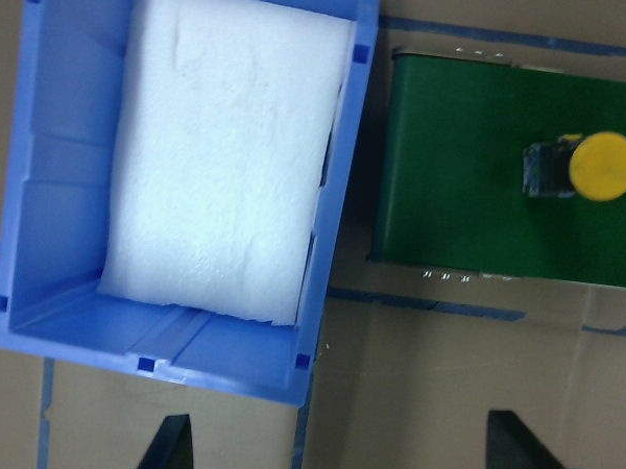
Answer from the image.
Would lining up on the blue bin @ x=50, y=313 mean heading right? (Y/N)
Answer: N
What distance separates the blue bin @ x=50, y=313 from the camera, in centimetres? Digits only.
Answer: 34.2
